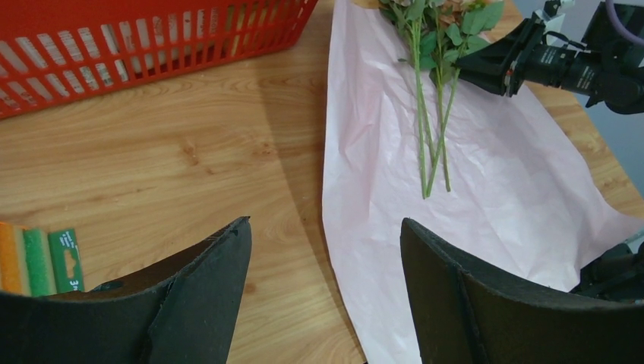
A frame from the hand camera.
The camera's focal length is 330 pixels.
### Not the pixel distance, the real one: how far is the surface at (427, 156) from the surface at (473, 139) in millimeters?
104 millimetres

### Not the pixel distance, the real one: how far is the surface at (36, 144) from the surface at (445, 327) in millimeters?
423 millimetres

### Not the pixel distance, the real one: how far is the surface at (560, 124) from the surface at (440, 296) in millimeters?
705 millimetres

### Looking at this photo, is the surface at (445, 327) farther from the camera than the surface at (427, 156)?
no

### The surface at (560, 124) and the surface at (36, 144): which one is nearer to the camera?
the surface at (36, 144)

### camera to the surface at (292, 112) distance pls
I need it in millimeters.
452 millimetres

